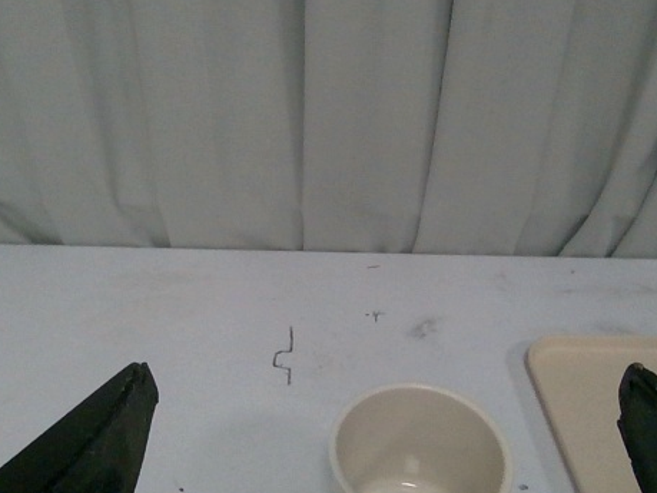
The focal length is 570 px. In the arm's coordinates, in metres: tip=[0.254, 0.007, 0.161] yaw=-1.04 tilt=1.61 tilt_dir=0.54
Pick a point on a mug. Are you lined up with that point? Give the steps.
Mug: pixel (417, 487)
Spot straight below the gripper: below the picture
Error right in the picture ~ 0.061 m
Error up in the picture ~ 0.180 m
Picture right, in the arm's axes = (cos(yaw), sin(yaw)) = (cos(-1.04), sin(-1.04)) = (0.506, -0.862)
Picture up, in the arm's axes = (-sin(yaw), cos(yaw)) = (0.862, 0.506)
Move = error right * picture right + error up * picture up = 0.061 * (0.506, -0.862) + 0.180 * (0.862, 0.506) = (0.186, 0.038) m
Target = tip + move = (0.254, 0.007) + (0.186, 0.038) = (0.440, 0.045) m
Length of the move = sqrt(0.186**2 + 0.038**2) = 0.190 m
Lined up (within 0.02 m)? 0.190 >= 0.02, so no
